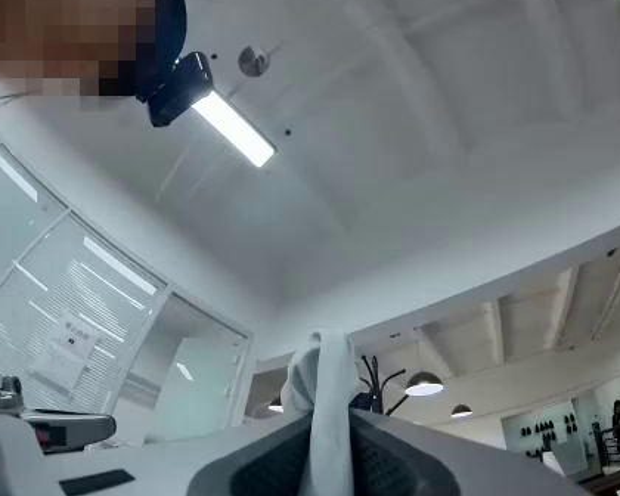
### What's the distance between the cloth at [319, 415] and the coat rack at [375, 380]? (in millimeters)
1047 millimeters

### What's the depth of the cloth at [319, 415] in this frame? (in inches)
Depth: 3.2 inches.

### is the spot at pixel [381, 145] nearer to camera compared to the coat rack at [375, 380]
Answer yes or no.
No.

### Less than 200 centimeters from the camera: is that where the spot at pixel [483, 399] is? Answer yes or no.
No.

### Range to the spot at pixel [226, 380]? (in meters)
About 1.849 meters from the camera.

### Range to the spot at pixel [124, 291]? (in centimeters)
Depth: 159.8 centimeters.

